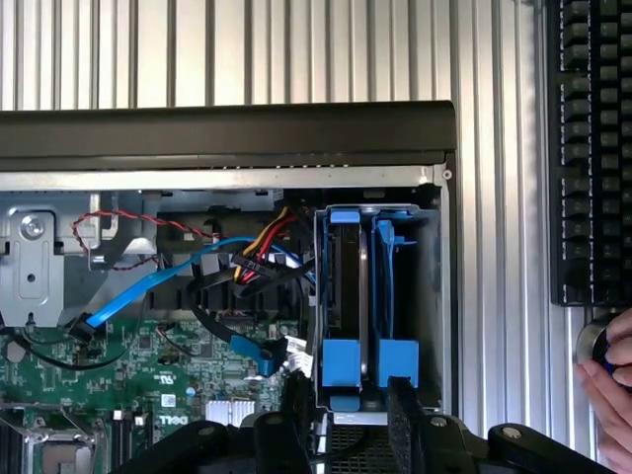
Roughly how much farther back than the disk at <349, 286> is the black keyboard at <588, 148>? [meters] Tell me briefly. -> 0.113 metres, approximately.
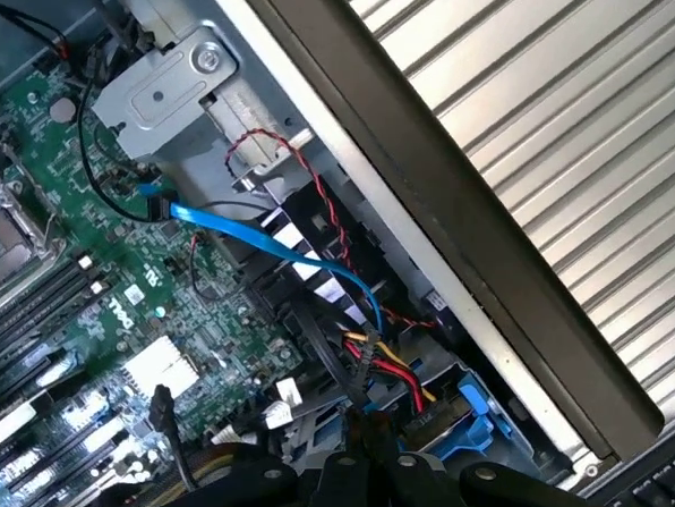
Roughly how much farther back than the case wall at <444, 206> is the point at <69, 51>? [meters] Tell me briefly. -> 0.142 metres, approximately.
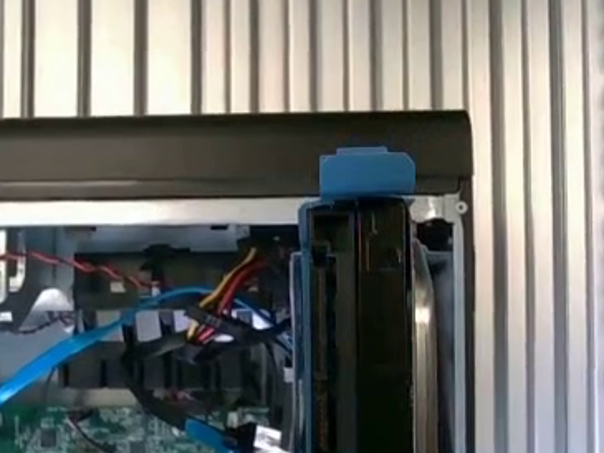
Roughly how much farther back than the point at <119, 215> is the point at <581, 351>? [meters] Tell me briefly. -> 0.153 metres, approximately.
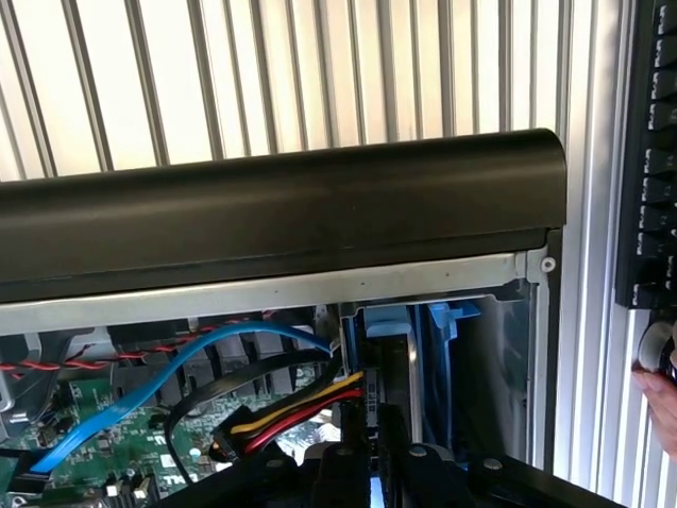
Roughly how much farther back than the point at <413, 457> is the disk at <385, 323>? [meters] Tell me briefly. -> 0.049 metres, approximately.
